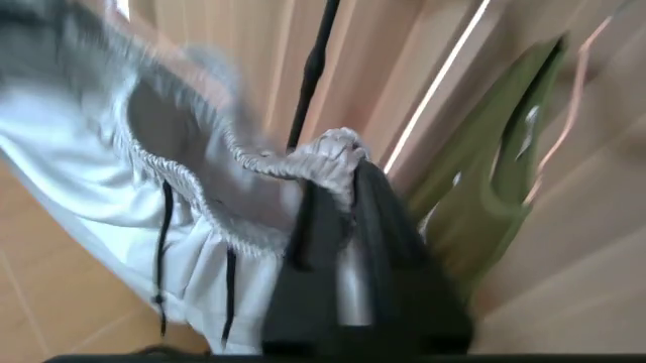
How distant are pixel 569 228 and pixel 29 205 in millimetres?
1504

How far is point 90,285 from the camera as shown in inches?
39.34

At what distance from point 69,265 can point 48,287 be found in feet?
0.250

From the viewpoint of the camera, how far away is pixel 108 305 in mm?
980

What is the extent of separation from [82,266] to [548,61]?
1284mm

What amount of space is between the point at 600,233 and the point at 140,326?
1.128 m

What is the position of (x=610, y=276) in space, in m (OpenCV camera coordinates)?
(0.471, 0.155, 0.527)

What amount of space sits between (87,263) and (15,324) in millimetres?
216

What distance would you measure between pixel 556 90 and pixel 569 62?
0.038m

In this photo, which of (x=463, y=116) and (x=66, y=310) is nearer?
(x=463, y=116)

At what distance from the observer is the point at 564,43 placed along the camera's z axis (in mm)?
405

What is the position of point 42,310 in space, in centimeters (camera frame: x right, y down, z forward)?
(-80.0, 37.0, 93.4)

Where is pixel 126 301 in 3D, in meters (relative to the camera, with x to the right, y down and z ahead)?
(-0.594, 0.369, 0.996)

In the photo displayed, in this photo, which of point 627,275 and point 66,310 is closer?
point 627,275

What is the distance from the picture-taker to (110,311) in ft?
3.189

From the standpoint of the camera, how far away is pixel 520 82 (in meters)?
0.441

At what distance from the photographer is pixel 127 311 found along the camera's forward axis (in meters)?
0.982

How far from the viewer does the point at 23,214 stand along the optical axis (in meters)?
1.080

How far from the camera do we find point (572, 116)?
44.1cm

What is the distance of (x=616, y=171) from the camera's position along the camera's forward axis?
1.453ft
